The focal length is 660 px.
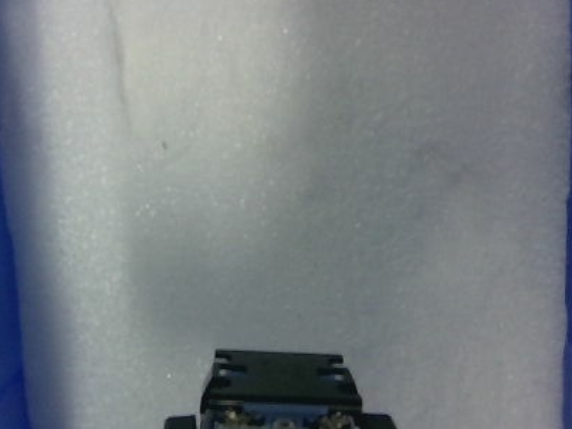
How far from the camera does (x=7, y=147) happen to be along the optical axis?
18.9 cm

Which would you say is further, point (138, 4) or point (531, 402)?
point (531, 402)

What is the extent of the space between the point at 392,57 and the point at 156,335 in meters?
0.109

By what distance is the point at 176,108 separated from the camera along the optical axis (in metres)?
0.193

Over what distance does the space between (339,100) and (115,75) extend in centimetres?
6.6

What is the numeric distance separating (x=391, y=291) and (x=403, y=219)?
2.2cm

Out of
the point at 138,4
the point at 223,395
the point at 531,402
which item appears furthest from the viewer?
the point at 531,402

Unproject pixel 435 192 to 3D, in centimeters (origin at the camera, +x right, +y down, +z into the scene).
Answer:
(4.4, -0.7, 20.2)

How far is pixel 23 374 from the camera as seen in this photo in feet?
0.640

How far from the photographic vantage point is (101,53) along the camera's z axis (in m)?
0.190

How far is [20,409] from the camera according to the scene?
19.2cm

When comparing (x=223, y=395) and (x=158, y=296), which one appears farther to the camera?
(x=158, y=296)

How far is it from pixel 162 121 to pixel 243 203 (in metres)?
0.034

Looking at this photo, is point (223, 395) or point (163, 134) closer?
point (223, 395)

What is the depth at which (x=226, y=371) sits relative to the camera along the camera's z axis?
158 mm

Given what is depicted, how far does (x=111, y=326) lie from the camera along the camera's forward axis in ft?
0.640

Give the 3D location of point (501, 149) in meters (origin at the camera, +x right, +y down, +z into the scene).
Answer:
(0.064, -0.019, 0.203)

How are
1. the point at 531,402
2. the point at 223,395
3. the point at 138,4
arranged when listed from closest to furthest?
the point at 223,395, the point at 138,4, the point at 531,402

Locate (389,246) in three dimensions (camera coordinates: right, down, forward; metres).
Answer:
(0.031, 0.010, 0.202)

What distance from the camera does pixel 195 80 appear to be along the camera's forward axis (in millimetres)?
193

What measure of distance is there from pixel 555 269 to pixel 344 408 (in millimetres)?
97

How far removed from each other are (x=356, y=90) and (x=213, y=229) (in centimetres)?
5.9

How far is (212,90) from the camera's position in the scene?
19.3 cm
